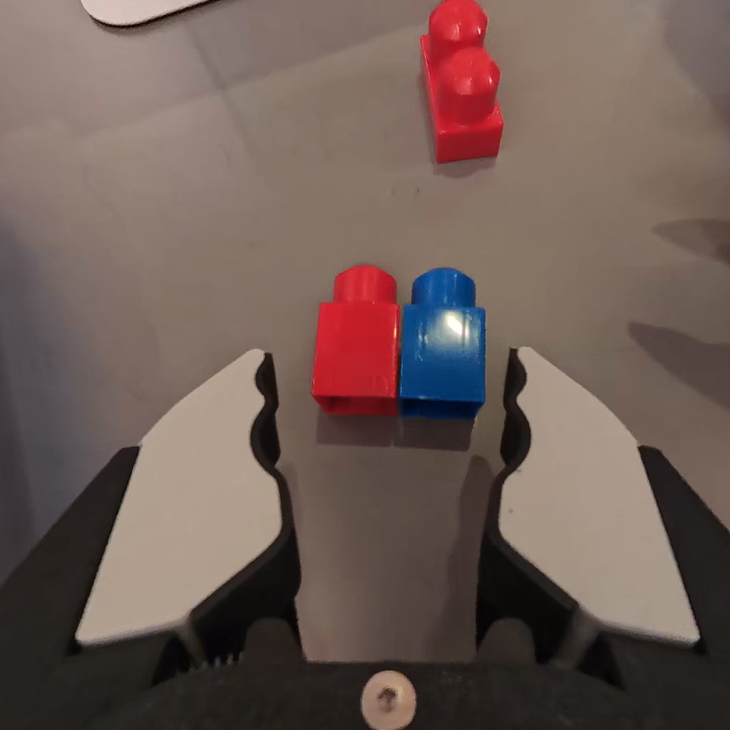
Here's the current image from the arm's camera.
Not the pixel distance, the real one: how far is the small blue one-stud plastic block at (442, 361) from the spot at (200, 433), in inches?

3.8

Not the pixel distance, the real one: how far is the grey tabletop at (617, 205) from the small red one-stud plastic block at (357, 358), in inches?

6.0

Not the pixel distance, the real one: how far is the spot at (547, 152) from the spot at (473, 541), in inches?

7.5

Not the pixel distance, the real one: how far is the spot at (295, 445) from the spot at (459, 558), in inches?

3.2

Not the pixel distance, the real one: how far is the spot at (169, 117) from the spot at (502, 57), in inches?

7.2

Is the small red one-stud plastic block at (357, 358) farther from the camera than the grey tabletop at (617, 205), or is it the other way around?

grey tabletop

